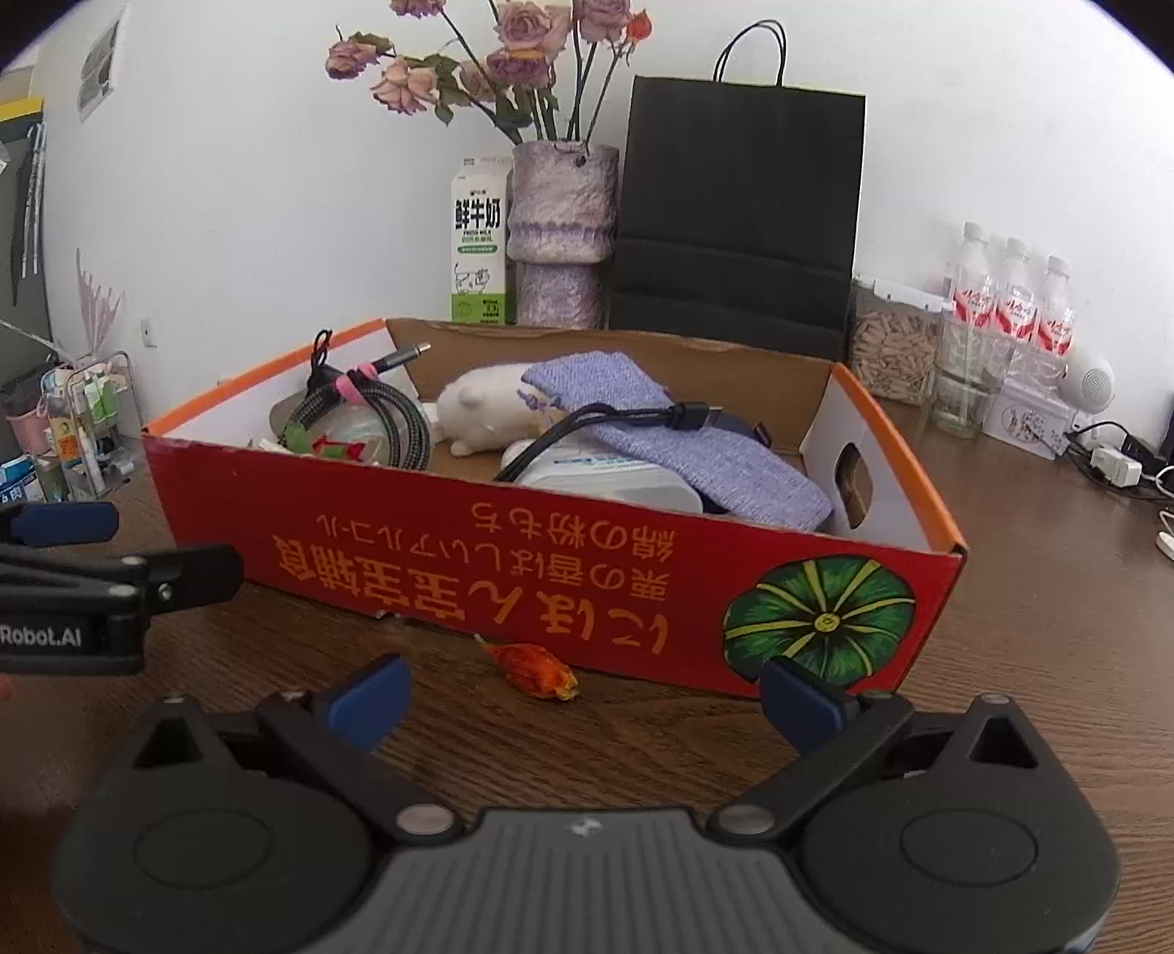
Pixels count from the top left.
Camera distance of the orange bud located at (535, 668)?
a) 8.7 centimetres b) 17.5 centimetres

b

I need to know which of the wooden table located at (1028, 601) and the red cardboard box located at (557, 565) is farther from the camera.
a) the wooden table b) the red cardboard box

a

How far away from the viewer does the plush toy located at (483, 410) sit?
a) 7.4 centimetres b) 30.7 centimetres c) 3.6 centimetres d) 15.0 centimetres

b

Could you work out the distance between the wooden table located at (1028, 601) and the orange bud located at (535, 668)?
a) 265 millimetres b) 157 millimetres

a

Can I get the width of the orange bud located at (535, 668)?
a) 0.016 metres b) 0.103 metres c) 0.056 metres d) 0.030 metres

a

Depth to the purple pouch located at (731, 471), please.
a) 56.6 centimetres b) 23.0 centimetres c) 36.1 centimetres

b

